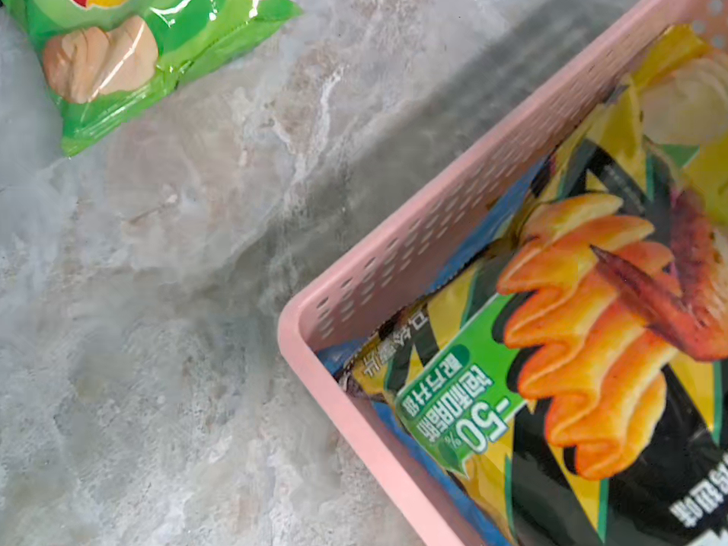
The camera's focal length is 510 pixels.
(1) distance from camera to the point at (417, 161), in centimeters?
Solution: 34.9 centimeters.
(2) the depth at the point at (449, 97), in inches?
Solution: 14.5 inches.
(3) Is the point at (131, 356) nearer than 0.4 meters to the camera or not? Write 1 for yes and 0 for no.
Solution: 1
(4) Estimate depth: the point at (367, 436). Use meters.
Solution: 0.232 meters.
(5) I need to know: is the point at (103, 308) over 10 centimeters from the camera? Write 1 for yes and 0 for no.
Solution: 1
